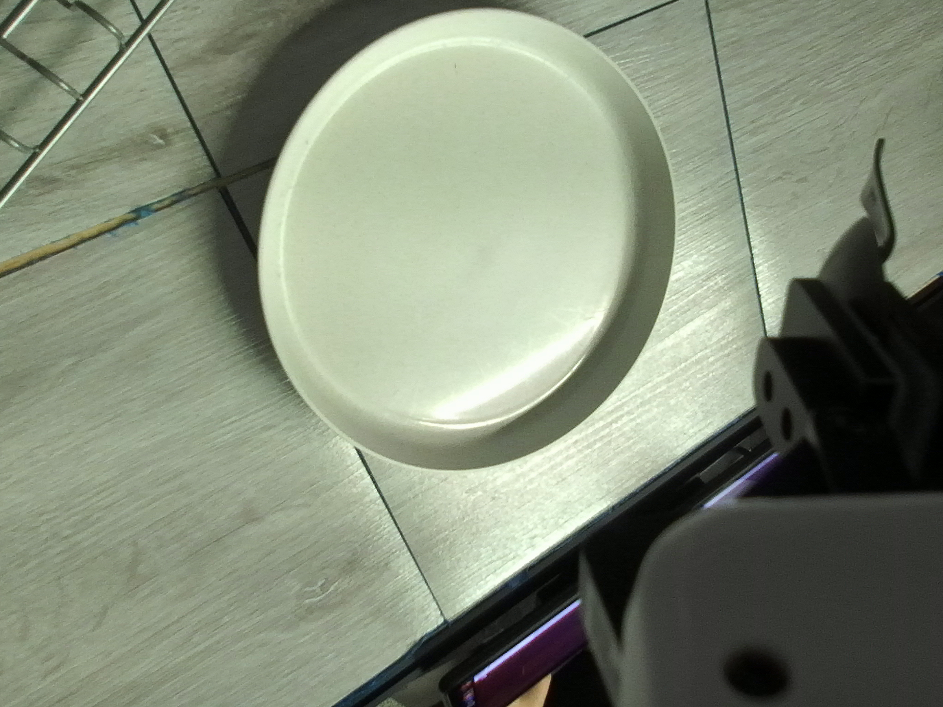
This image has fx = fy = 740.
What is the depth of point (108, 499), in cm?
35.5
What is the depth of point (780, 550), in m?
0.075
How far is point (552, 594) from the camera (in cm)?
50.9
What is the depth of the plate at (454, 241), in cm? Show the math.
Actual size ≈ 25.1 cm
Opposite edges: (398, 462), (535, 17)
Size in the image = √((535 - 398)² + (462 - 17)²) = 466 px
Depth = focal length × actual size / size in the image = 740 × 25.1 / 466 = 39.9 cm
